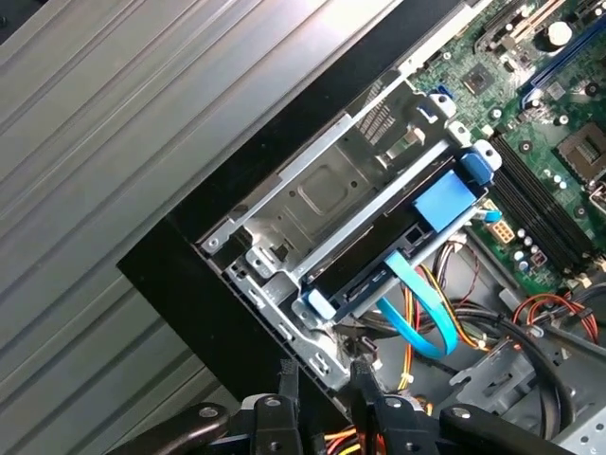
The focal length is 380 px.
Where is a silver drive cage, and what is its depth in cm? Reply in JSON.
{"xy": [331, 190], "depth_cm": 34.5}
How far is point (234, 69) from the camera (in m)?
0.349
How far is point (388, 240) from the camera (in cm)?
19.5
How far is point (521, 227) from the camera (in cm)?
32.6
